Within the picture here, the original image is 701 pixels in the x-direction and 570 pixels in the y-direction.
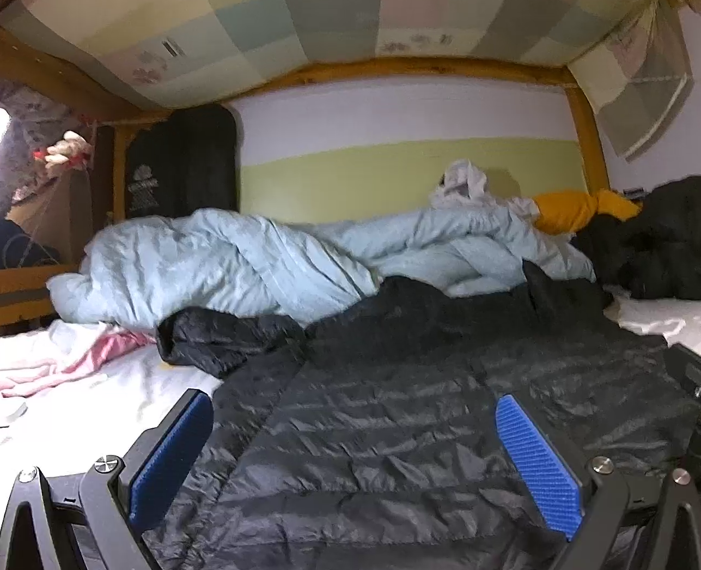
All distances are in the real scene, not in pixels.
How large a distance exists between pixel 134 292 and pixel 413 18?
1039 millimetres

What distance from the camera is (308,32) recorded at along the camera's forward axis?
777 mm

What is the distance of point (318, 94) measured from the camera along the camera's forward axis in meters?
1.13

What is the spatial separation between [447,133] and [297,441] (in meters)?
1.22

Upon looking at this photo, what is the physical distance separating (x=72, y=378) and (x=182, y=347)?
24.4 centimetres

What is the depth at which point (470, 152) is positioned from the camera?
114.1 cm

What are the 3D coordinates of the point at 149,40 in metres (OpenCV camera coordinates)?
(-0.524, -0.643, 0.578)

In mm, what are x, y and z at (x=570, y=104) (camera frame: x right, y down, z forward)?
(974, -812, 1089)

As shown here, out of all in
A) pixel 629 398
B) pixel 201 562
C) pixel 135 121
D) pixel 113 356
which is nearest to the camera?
pixel 201 562

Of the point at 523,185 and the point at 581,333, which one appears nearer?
the point at 581,333

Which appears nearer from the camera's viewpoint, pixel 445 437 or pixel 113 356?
pixel 445 437

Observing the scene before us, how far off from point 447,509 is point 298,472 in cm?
8.9

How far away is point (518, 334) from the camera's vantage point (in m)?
0.41

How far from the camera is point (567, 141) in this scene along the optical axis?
1.12 metres

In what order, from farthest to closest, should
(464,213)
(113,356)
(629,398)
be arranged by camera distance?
1. (464,213)
2. (113,356)
3. (629,398)

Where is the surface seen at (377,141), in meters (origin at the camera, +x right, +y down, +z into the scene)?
(0.097, -0.526, 1.146)

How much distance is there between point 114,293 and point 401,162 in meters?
1.01

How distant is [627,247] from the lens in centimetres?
54.1

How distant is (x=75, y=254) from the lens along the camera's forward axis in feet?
3.09

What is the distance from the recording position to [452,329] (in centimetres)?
48.6

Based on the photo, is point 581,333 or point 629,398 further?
point 581,333

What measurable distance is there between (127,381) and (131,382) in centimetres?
1.7

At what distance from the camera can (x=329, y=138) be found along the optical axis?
114.8 cm
